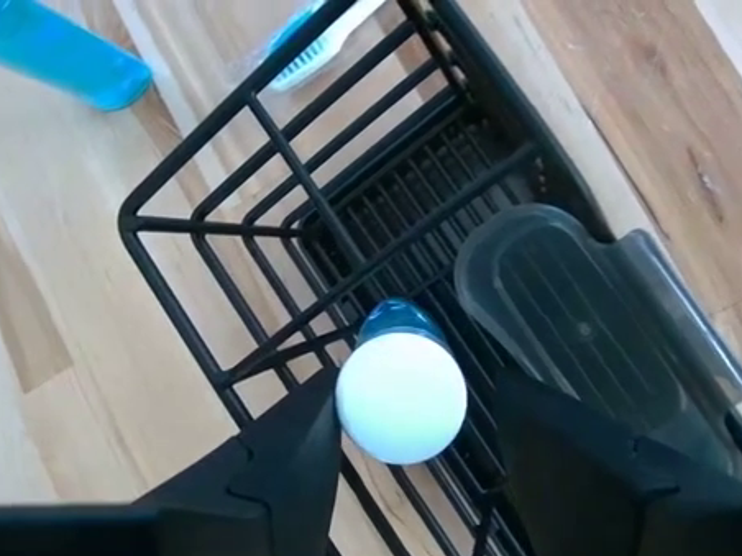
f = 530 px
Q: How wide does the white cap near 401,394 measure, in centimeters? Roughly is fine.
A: 2
